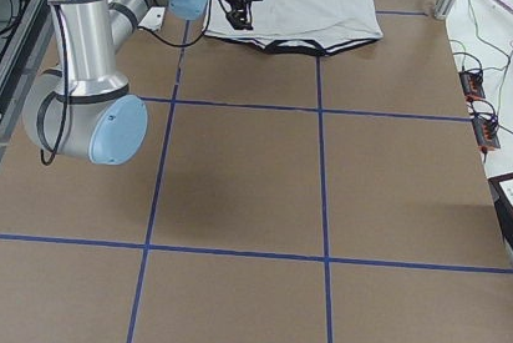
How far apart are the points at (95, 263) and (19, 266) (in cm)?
16.5
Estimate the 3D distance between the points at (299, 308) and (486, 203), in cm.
51.4
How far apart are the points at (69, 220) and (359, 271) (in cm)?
66.1
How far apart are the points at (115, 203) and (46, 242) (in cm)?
16.7
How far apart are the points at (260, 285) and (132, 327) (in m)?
0.275
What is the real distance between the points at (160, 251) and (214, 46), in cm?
62.8
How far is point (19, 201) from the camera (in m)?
1.085
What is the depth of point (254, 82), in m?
1.295
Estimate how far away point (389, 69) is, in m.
1.326
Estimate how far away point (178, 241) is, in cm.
103.3
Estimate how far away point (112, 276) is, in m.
0.986
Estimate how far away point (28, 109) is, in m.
0.776
